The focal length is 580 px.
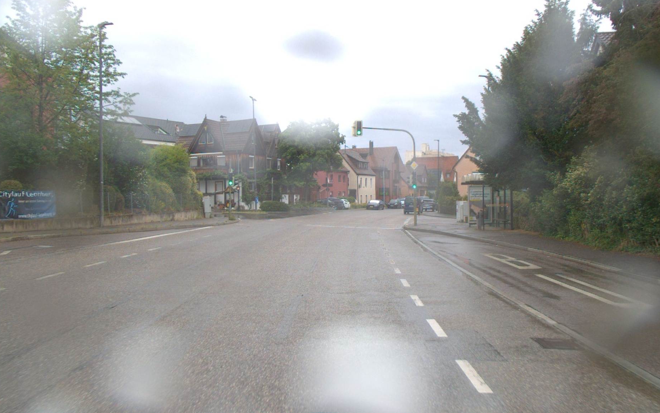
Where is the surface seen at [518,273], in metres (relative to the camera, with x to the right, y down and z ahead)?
(4.14, 1.40, 12.61)

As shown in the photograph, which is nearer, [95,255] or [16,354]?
[16,354]

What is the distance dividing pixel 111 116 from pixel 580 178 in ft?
63.7

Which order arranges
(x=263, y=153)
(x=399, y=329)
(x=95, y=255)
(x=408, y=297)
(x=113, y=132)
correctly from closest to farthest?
1. (x=399, y=329)
2. (x=408, y=297)
3. (x=95, y=255)
4. (x=113, y=132)
5. (x=263, y=153)

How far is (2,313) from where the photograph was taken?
7.61 m

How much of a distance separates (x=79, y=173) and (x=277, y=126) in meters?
46.2

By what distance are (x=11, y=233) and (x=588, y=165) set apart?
63.0ft

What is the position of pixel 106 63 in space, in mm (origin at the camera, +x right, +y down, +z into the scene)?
(-9769, -5956, 25240)

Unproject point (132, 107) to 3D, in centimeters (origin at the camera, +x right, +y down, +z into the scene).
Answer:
(-899, -430, 2637)

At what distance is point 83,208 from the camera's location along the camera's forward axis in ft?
82.9

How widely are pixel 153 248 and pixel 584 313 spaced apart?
12.7 meters

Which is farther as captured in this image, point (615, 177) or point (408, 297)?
point (615, 177)

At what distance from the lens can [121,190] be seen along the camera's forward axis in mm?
30479

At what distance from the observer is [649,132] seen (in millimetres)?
11996

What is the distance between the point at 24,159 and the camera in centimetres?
2172

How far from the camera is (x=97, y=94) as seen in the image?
25908 mm

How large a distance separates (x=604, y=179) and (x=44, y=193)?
63.4 ft

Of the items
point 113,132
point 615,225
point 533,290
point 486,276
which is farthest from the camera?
point 113,132

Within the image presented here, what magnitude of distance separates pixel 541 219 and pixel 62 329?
2028 centimetres

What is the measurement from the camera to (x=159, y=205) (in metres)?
31.9

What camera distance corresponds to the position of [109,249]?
54.2 feet

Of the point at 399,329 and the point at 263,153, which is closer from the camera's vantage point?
the point at 399,329

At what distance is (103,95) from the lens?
84.4 ft
